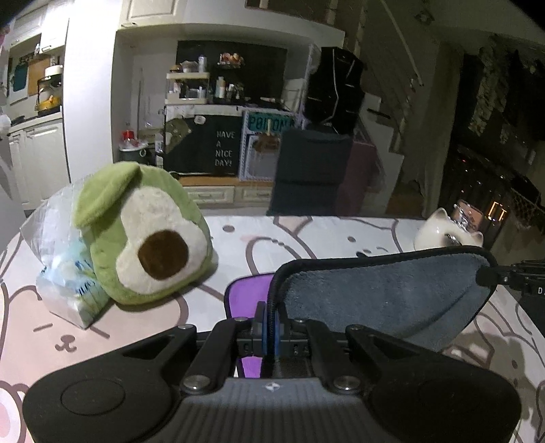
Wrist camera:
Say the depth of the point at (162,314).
It's 31.5cm away.
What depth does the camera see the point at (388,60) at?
About 161.1cm.
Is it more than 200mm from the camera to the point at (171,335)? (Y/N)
N
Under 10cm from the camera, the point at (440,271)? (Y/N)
N
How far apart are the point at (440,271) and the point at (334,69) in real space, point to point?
The distance is about 195.9cm.
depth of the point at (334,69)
About 154.5cm from the camera.
